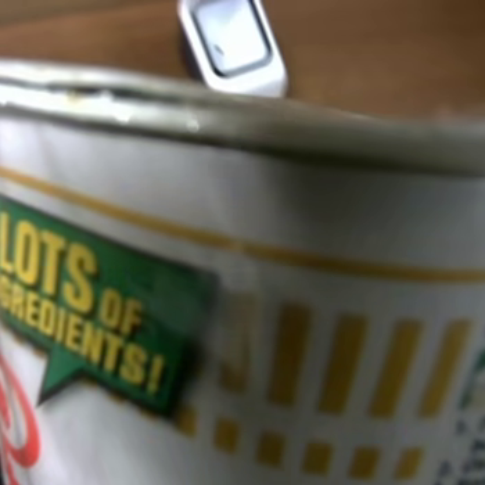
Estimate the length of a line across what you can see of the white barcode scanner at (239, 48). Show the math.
Real size ≈ 9.6 cm
Edge pixels: (186, 48), (277, 48)
Size in pixels = 277 − 186 = 91 px
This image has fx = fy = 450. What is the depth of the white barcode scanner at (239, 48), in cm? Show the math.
Depth = focal length × real size ÷ size in pixels = 450 × 9.6 ÷ 91 = 47.5 cm
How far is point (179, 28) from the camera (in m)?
0.538
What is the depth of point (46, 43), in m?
0.507
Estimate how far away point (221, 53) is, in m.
0.455
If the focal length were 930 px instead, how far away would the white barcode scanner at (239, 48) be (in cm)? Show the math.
Depth = focal length × real size ÷ size in pixels = 930 × 9.6 ÷ 91 = 98.1 cm
